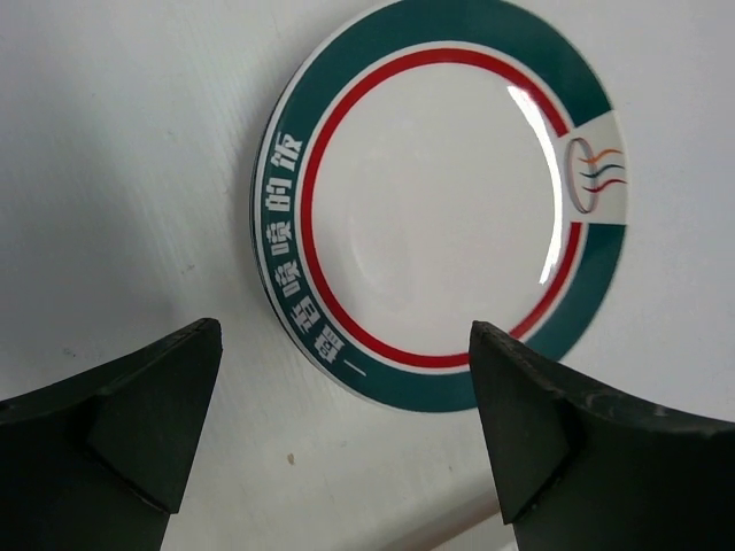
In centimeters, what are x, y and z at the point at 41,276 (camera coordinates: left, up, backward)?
(13.5, 0.2, -19.0)

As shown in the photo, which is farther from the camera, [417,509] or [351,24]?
[417,509]

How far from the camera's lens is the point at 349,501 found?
0.833ft

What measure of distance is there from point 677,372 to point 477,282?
0.665 ft

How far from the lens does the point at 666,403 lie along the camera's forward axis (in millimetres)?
329

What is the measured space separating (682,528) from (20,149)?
23.2 centimetres

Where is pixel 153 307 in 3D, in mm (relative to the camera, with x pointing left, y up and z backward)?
(94, -12, -205)

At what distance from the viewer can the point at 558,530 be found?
83mm

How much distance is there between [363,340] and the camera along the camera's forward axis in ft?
0.71

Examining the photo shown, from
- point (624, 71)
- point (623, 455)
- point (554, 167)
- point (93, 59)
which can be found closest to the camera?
point (623, 455)

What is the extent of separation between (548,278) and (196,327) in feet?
0.64

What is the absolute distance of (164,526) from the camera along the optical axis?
110 mm

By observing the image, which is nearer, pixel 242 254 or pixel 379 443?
pixel 242 254

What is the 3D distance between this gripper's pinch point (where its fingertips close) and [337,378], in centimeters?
6.2

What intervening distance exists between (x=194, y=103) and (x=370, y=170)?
0.08 m

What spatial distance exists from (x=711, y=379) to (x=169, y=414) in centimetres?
39.5

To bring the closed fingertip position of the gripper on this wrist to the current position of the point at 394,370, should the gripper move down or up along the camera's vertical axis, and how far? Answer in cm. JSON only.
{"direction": "down", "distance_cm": 2.8}

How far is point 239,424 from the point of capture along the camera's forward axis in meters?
0.23

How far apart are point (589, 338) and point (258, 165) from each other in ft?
0.78

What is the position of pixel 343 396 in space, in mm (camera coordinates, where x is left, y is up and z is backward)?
(8, -63, -242)

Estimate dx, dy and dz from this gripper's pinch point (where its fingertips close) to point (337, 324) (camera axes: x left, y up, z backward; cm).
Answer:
(0.5, -0.4, -6.0)

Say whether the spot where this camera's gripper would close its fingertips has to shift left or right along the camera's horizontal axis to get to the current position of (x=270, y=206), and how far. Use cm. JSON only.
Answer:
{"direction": "left", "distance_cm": 3.1}

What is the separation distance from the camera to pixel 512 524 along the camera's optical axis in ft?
0.35

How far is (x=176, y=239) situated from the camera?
0.670ft

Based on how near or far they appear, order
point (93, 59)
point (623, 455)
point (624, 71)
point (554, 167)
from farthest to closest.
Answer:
point (624, 71) → point (554, 167) → point (93, 59) → point (623, 455)

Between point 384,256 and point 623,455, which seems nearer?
point 623,455

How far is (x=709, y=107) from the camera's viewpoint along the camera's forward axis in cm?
29.7
